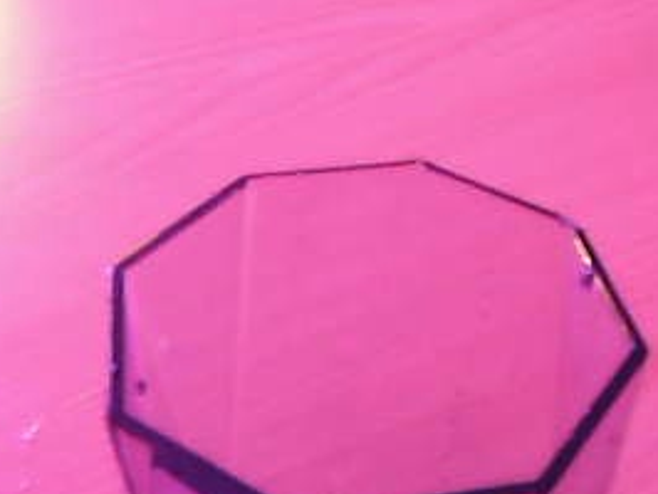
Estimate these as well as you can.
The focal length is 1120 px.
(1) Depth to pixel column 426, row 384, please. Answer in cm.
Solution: 22 centimetres.
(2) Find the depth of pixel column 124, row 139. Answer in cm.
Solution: 40 centimetres.
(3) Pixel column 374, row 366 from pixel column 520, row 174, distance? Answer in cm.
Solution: 17 centimetres.
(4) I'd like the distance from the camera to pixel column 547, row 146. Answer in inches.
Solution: 15 inches.
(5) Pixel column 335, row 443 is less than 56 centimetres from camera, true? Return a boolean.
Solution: True
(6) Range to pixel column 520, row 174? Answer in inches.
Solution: 15 inches.
